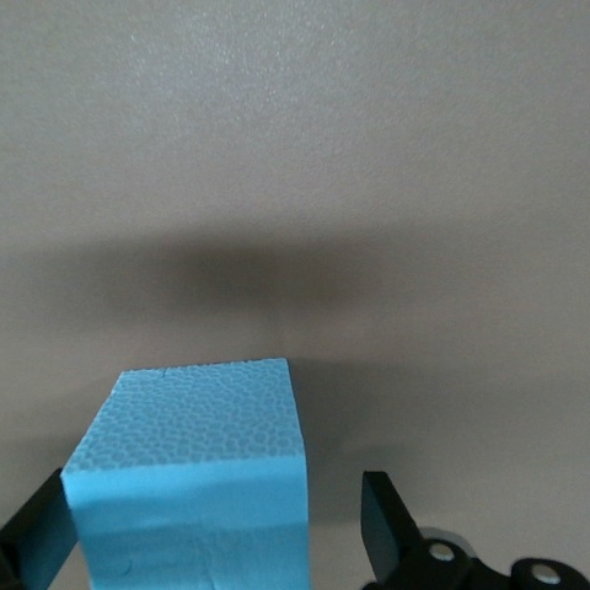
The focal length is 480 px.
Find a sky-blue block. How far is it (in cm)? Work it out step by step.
Location: (184, 476)
Opposite edges: (63, 480), (305, 473)
Apparent span = √((305 − 63)² + (480 − 473)²) = 242 px
Real span ≈ 5.7 cm
Distance from the camera = focal length × real span / apparent span = 480 × 5.7 / 242 = 11.3 cm
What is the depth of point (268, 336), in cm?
16.8
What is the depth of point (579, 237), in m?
0.159
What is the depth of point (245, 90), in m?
0.146
